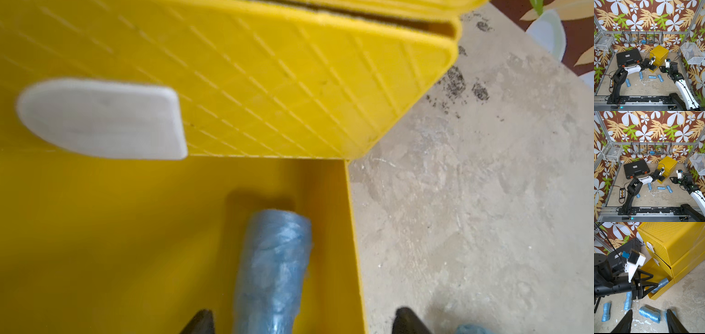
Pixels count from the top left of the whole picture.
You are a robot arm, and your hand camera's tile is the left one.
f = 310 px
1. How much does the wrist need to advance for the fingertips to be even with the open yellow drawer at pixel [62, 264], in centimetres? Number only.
5.3
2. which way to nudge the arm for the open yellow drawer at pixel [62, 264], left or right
left
